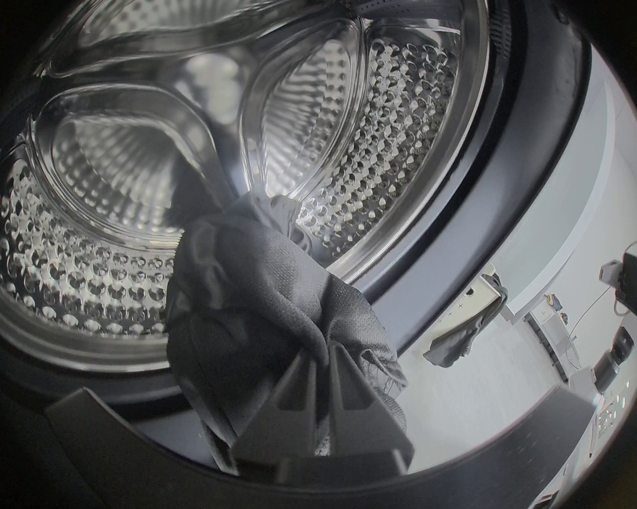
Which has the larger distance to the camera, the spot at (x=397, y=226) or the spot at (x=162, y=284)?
The spot at (x=162, y=284) is the farther one.

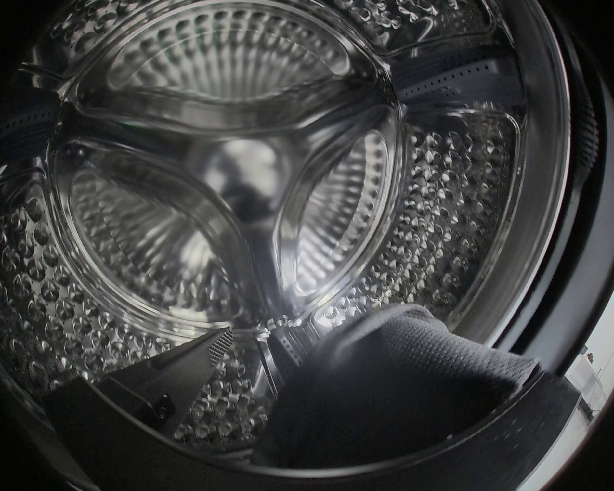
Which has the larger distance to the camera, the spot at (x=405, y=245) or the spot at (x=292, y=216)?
The spot at (x=405, y=245) is the farther one.

